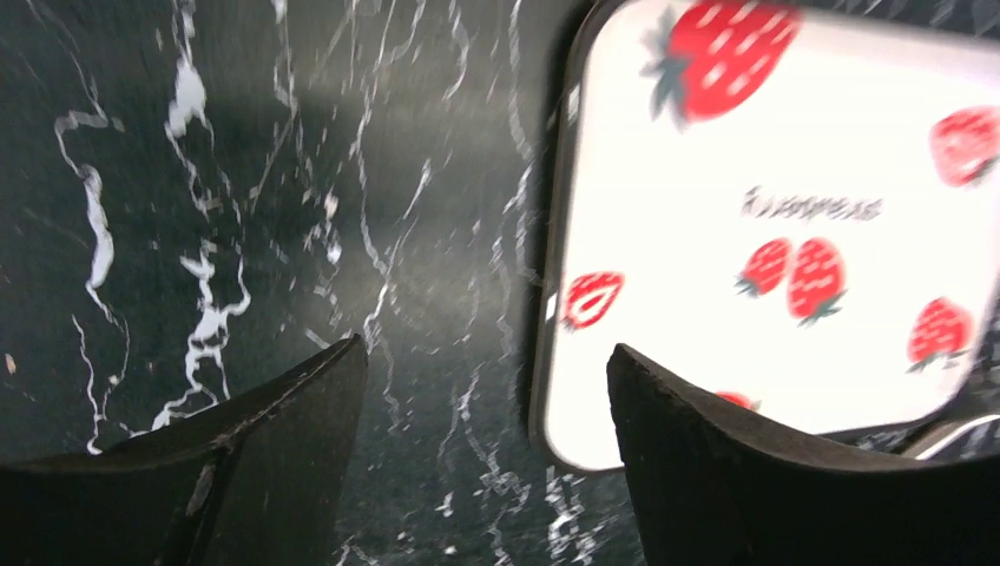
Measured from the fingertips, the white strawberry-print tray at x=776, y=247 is 241 mm away.
